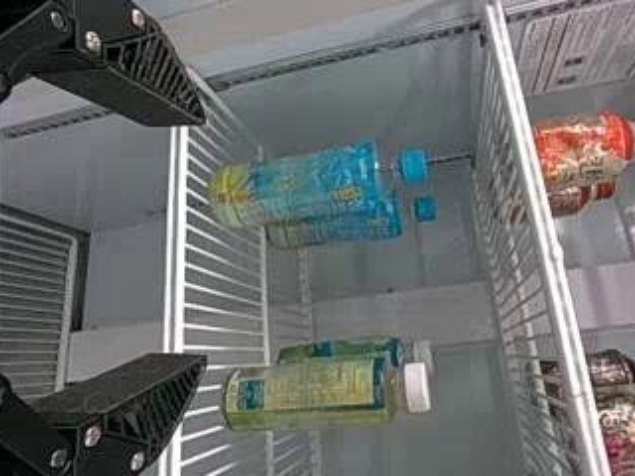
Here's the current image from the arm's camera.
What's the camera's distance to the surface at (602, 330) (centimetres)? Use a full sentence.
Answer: The camera is separated from the surface at (602, 330) by 55.5 cm.
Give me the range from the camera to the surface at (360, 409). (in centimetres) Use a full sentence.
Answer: The estimated depth of the surface at (360, 409) from the camera is 35.9 cm.
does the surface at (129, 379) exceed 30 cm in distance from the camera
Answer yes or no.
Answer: no
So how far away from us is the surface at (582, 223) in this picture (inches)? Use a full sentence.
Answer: The surface at (582, 223) has a depth from the camera of 23.8 in.
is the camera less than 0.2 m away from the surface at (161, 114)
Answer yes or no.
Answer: yes
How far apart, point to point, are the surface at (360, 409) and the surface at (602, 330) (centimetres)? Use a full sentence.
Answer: distance from the surface at (360, 409) to the surface at (602, 330) is roughly 40.6 cm
